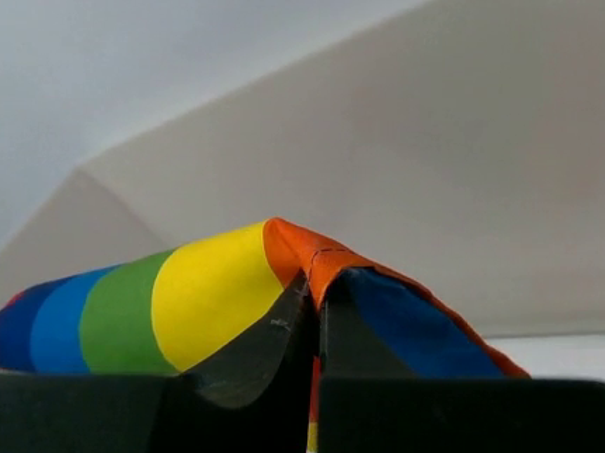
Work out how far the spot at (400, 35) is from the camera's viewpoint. 52.4 centimeters
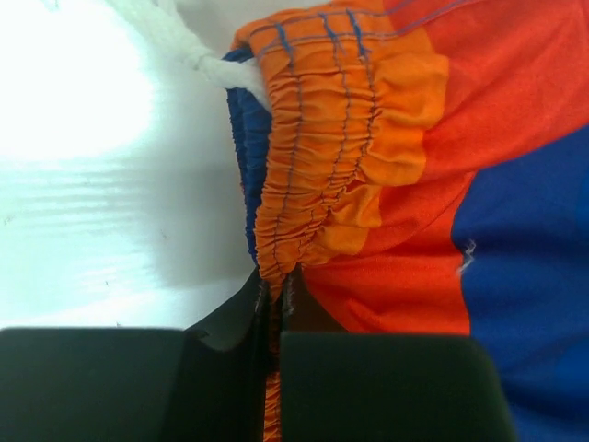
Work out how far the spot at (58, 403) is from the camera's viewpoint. 3.0 centimeters
